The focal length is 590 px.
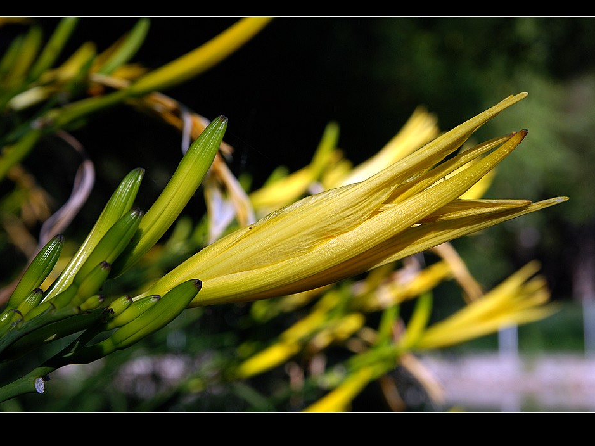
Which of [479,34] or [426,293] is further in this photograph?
[479,34]

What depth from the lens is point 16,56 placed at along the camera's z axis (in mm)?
397

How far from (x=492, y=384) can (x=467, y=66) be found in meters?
1.33

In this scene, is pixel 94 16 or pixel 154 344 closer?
pixel 94 16

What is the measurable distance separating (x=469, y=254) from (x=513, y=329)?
72.5 inches

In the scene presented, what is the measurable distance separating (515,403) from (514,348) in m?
1.12

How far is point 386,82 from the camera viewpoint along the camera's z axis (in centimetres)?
143

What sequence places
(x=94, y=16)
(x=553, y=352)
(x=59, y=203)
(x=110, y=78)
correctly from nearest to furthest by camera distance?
(x=110, y=78) → (x=94, y=16) → (x=59, y=203) → (x=553, y=352)

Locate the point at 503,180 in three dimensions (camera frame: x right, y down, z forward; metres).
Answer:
(0.62, -0.13, 1.78)

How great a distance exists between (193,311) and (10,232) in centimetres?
22

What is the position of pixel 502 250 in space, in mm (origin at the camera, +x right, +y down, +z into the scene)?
(728, 98, 2099)

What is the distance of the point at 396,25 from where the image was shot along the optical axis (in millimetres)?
1435

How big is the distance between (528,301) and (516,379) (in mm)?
2333

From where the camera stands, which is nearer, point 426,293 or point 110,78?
point 110,78

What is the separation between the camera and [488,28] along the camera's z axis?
50.9 inches

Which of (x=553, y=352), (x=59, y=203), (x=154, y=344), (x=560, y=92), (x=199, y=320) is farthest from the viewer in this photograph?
(x=553, y=352)

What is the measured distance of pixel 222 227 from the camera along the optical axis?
13.9 inches

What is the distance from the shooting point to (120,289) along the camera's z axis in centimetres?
79

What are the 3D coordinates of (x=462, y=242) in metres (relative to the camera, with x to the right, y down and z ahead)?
(0.45, 0.05, 1.61)

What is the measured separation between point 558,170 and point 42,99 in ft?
6.57

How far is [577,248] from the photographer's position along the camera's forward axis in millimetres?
3642

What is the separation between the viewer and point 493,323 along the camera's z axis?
1.52 ft

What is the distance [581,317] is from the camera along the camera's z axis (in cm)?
354
